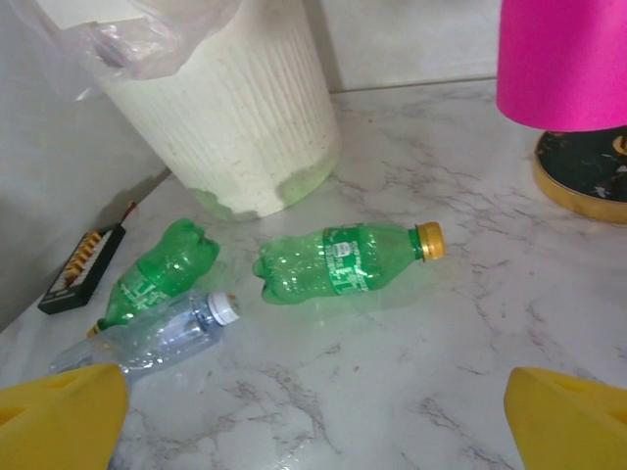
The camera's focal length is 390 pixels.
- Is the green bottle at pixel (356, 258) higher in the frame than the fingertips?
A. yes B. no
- A.
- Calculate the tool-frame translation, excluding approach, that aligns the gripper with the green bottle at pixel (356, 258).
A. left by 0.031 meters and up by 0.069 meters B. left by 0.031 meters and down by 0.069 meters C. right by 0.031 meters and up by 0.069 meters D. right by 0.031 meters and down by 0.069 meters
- D.
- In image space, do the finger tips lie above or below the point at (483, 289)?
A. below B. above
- A.
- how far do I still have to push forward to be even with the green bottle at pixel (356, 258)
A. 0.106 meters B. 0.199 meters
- B.
